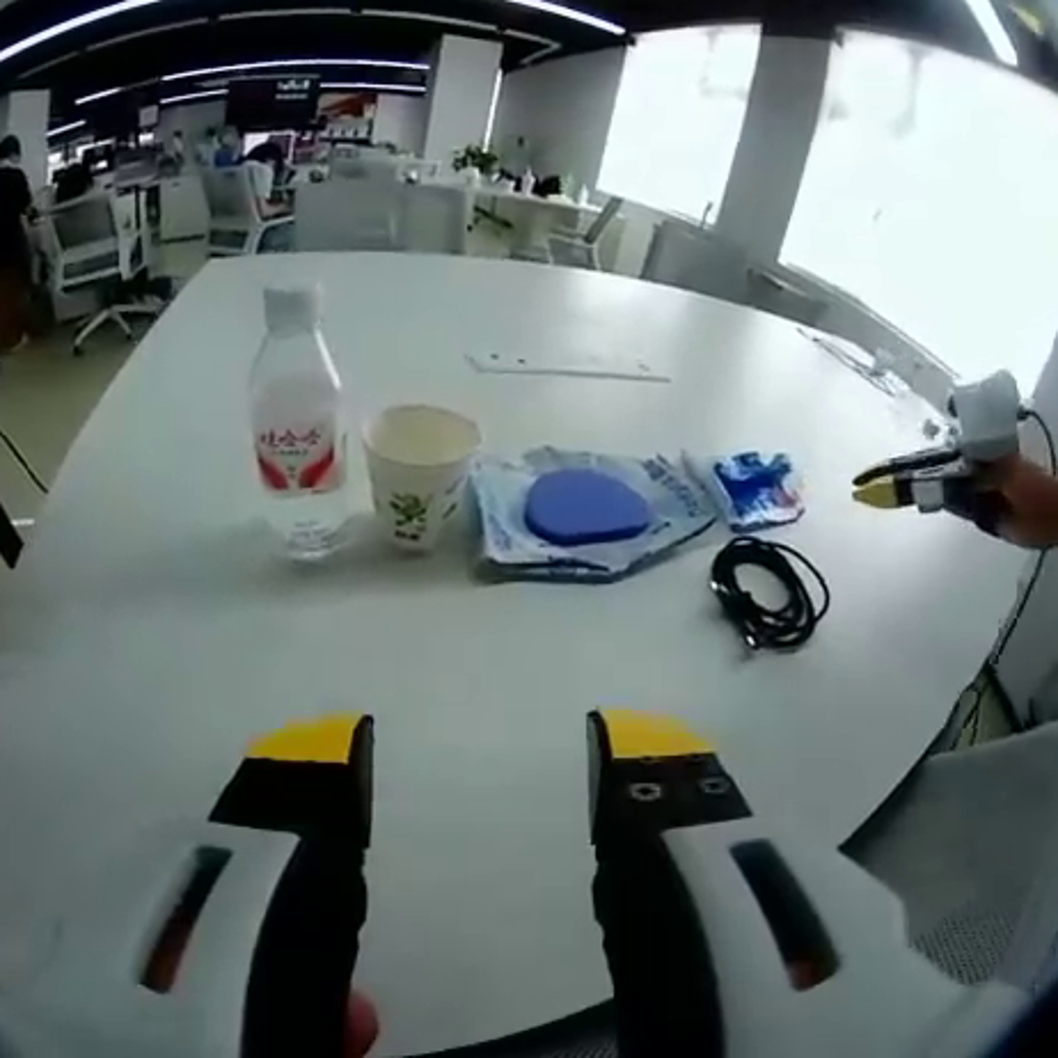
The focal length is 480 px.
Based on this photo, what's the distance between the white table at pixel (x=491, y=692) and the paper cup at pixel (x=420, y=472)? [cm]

13.3 centimeters

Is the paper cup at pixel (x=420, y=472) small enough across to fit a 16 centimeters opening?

Yep

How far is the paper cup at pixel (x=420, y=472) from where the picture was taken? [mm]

280 millimeters

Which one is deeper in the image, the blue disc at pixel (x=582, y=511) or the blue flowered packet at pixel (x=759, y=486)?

The blue flowered packet

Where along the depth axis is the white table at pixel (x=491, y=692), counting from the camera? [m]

0.257 meters

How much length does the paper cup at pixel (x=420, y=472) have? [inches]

3.8 inches

